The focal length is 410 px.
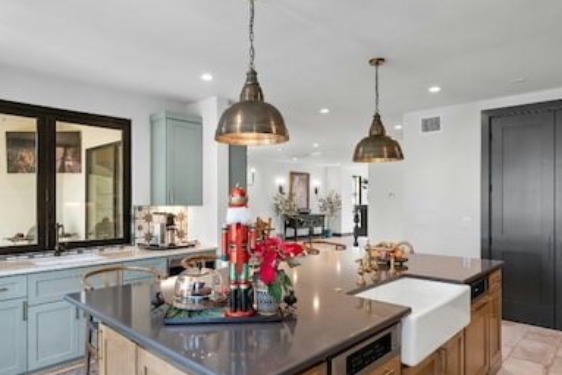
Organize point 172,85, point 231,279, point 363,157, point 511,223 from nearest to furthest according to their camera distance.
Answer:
1. point 231,279
2. point 363,157
3. point 172,85
4. point 511,223

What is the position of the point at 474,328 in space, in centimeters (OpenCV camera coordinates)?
(128, 94, 278)

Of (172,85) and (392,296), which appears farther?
(172,85)

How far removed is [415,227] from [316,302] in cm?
400

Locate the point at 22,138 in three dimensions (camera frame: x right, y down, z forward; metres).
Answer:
(-2.38, -0.45, 3.61)

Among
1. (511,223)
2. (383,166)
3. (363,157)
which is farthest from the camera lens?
(383,166)

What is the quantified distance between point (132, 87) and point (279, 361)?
362 centimetres

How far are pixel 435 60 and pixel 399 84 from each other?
28.1 inches

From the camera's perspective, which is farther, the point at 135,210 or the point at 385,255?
the point at 135,210

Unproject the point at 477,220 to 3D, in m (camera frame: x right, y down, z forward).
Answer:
(2.36, 0.41, 5.10)

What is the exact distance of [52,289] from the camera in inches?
124

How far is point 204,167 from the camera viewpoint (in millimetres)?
4624

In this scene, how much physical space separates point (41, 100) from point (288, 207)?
9.06 m

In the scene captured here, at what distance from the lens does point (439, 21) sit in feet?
9.09

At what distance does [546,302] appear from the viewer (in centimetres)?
463

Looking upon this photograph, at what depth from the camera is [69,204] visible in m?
3.91

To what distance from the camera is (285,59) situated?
3426 mm

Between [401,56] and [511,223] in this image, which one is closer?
[401,56]

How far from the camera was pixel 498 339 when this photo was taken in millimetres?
3388

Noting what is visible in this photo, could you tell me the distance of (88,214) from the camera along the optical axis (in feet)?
13.4

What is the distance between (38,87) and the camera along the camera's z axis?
3675 mm

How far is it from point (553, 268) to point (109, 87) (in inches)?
201

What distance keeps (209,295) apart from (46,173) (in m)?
2.82
